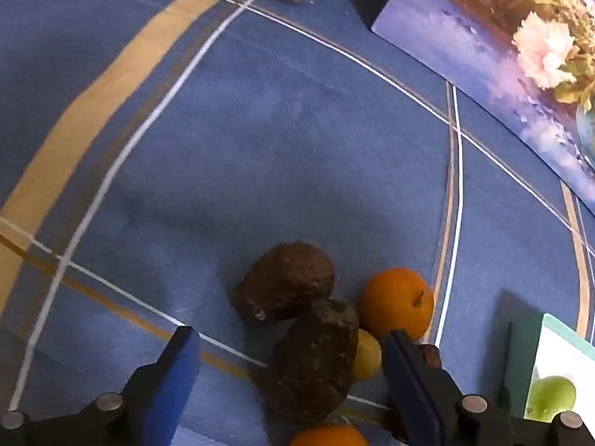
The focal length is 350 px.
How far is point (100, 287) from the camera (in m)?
0.137
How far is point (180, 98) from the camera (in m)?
0.181
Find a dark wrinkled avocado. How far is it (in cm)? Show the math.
Location: (293, 274)
Opposite edges: (237, 311), (327, 256)
Span in the image = sqrt((327 - 237)^2 + (311 - 256)^2) = 105 px
Real span: about 4.5 cm
Depth = focal length * real span / span in the image = 350 * 4.5 / 105 = 15.0 cm
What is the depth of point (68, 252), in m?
0.136
